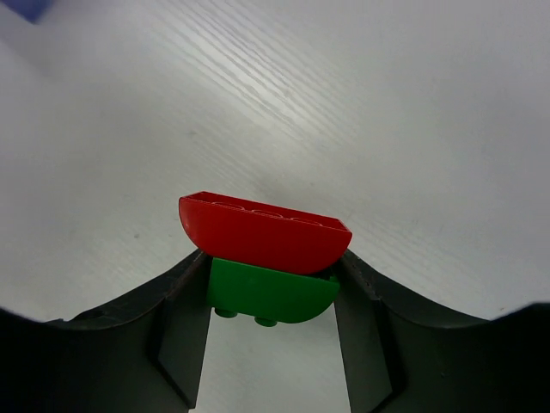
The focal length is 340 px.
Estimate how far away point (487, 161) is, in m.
0.190
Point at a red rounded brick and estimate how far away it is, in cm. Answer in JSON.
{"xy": [262, 231], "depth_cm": 11.8}
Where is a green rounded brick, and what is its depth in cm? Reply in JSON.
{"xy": [271, 292], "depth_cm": 12.1}
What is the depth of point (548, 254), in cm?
18.9
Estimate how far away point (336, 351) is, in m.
0.193
